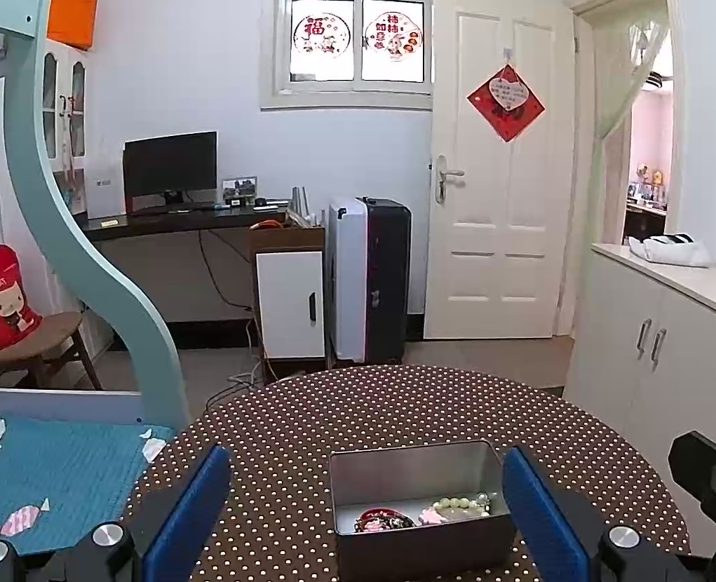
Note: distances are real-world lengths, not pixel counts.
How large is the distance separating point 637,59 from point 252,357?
2.68 m

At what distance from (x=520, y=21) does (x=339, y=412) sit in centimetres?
237.2

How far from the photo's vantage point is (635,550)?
0.06m

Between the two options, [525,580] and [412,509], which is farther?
[412,509]

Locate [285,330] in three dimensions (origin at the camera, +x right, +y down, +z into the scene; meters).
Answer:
(-0.306, 0.165, 1.807)

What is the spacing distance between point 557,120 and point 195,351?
2.44 m

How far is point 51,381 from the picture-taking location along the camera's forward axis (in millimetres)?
1410

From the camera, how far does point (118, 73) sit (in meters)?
1.89

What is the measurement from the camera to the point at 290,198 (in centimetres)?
221.0

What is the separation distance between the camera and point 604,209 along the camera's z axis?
2296 mm

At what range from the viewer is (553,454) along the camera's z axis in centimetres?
42.9

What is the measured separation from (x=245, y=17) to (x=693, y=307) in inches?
92.46

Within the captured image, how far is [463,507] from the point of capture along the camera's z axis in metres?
0.35

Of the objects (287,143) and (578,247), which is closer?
(287,143)

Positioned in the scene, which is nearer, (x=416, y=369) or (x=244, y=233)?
(x=416, y=369)

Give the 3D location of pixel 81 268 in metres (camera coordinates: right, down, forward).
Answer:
(-0.575, -0.060, 0.767)

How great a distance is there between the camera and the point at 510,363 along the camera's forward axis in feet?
7.21
